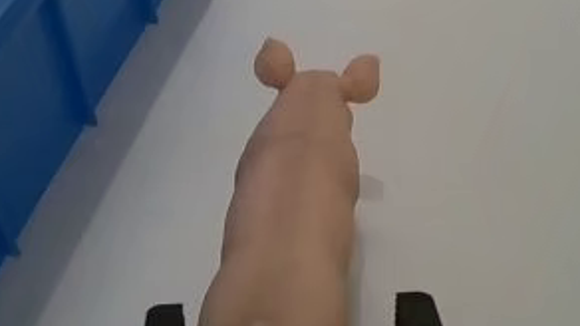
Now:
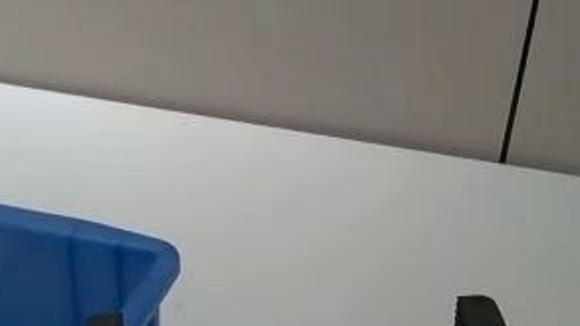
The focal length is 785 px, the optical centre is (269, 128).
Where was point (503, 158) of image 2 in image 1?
out of view
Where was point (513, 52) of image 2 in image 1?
out of view
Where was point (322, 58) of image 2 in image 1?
out of view
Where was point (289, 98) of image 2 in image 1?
out of view
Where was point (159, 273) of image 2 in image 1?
out of view
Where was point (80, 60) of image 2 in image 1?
out of view
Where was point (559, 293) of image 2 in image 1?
out of view
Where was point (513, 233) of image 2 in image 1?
out of view
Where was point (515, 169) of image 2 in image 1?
out of view
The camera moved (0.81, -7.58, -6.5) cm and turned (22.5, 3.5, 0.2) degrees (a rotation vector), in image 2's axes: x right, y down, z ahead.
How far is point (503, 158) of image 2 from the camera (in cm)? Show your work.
In image 1: out of view, so can't triangulate
Depth by eye ≈ 57.0 cm
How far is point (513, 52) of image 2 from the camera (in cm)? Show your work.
In image 1: out of view, so can't triangulate
Depth by eye ≈ 53.4 cm
